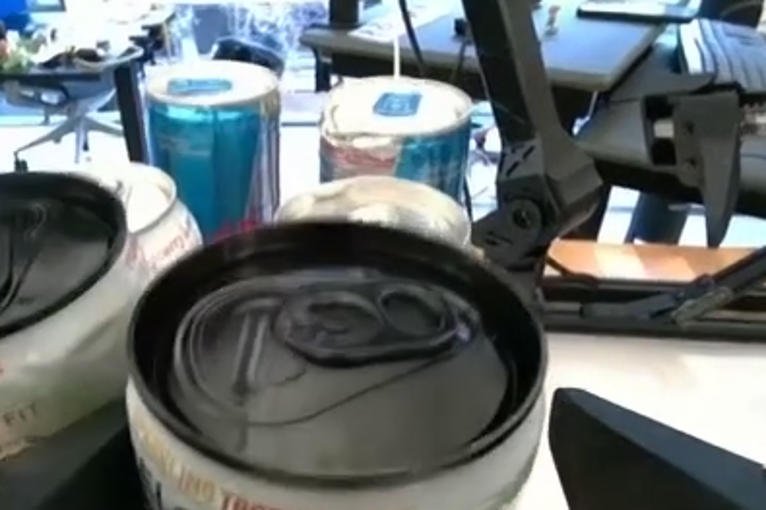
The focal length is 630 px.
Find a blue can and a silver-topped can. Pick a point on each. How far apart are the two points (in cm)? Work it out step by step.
Blue can: at (212, 128), depth ≈ 22.5 cm
Silver-topped can: at (396, 134), depth ≈ 20.1 cm
Gap across the image ≈ 6.3 cm
Depth gap = 22.5 − 20.1 = 2.4 cm
Distance = √(gap across the image² + depth gap²) = √(6.3² + 2.4²) = 6.7 cm
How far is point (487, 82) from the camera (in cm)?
52.2
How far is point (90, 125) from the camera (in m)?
2.97
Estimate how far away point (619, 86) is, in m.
0.93
